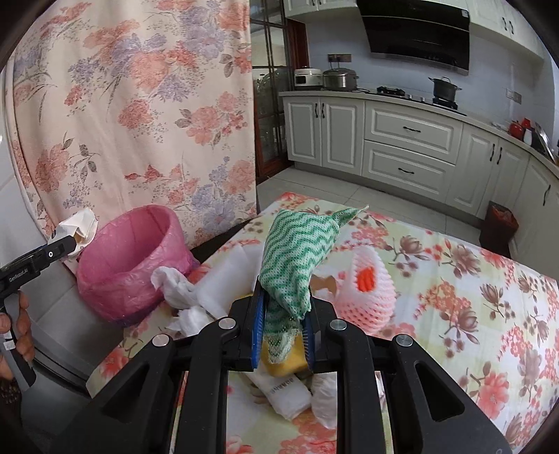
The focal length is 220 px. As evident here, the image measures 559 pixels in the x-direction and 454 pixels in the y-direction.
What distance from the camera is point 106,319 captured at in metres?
0.272

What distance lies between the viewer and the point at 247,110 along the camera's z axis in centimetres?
60.0

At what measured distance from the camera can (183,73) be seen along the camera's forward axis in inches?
15.90

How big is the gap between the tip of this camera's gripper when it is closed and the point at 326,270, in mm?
215

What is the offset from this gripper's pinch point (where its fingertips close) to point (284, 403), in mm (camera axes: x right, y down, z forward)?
(2, 134, 32)

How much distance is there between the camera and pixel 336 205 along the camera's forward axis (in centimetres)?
46.4

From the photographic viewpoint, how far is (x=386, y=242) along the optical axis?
36.0 centimetres

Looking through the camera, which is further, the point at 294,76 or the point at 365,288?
the point at 294,76

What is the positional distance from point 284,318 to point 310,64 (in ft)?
8.235

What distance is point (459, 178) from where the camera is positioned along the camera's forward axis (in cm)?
110.8

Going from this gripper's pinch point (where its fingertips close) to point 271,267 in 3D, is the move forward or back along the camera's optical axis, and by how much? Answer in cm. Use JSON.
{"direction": "back", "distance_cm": 2.3}

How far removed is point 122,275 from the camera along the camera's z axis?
0.238 metres

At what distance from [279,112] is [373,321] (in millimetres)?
2297

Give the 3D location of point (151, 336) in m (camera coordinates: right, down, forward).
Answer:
(-0.198, 0.161, 0.255)

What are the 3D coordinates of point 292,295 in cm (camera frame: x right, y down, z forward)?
(0.5, 3.0, 9.4)

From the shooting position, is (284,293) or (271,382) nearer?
(284,293)

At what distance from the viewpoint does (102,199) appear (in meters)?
0.373

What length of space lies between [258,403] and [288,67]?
2.545m

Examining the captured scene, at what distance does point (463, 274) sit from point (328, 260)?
0.257m

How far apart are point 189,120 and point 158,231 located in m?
0.300

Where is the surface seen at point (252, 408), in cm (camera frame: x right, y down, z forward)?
(-3.2, 20.1, 17.9)

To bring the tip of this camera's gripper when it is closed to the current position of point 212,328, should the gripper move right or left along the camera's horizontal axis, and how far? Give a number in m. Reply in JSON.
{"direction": "left", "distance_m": 0.027}

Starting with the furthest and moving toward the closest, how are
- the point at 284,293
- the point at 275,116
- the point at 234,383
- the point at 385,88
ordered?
the point at 275,116 > the point at 385,88 > the point at 234,383 > the point at 284,293

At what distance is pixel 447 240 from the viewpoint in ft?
1.112

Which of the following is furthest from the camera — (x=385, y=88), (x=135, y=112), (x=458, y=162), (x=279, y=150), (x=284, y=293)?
(x=279, y=150)

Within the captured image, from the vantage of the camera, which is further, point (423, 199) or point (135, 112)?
point (423, 199)

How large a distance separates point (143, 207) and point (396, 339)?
50.2cm
